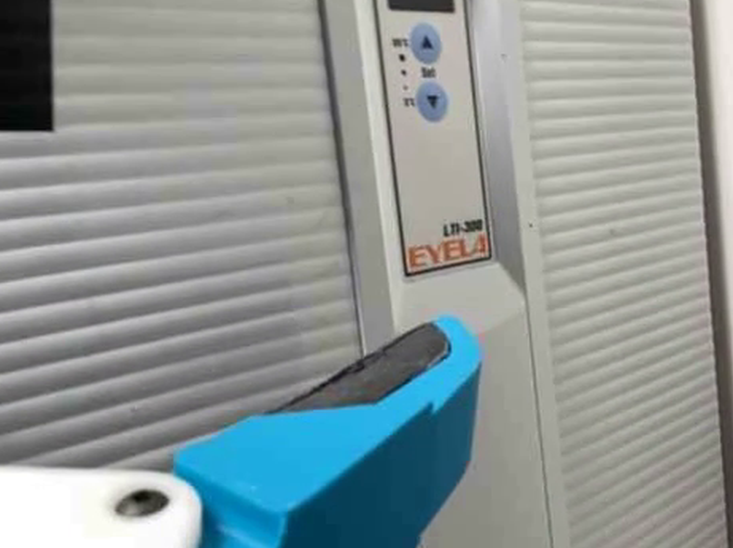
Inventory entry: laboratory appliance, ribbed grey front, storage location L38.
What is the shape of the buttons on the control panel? Round.
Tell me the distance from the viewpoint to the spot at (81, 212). 138 millimetres
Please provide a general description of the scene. The photo shows the front of a light grey appliance with horizontally ribbed surfaces on either side of a smooth section bearing a control panel. A blue gripper finger with a dark pad extends across the foreground, attached to a white part at the lower left.
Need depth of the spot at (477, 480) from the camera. 191 millimetres
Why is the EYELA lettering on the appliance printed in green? The EYELA lettering is not green; it is printed in orange-red.
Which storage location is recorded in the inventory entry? Location L38.
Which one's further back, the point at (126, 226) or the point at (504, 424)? the point at (504, 424)
